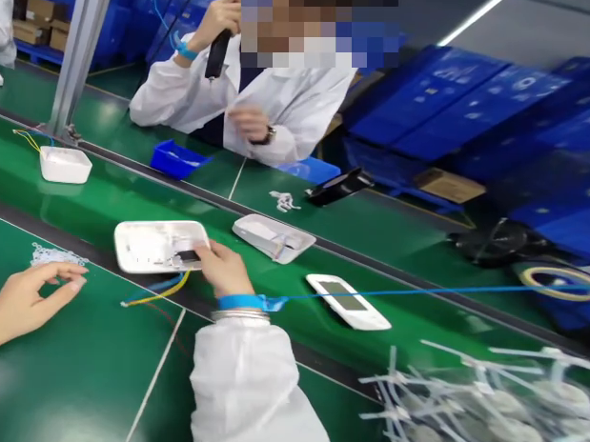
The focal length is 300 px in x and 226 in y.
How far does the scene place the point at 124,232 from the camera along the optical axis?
0.379m

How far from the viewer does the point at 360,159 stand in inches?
229.91

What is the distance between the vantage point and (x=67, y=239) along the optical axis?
375 mm

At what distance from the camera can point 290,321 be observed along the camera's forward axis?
1.846ft

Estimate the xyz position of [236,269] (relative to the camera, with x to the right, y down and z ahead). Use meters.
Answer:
(-0.055, 0.080, 0.407)

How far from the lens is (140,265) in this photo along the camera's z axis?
376 mm

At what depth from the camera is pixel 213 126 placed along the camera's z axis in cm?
95.1

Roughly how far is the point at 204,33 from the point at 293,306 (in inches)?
29.37

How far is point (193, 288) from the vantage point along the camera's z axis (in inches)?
17.19

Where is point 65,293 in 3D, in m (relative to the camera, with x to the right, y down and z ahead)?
(-0.184, 0.094, 0.231)

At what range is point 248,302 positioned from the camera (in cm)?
38.7

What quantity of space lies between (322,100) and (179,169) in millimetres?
455

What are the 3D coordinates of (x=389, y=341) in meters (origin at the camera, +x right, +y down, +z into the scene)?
(0.127, 0.249, 0.646)

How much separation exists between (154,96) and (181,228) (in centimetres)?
55.5

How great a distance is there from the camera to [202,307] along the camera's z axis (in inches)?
17.21
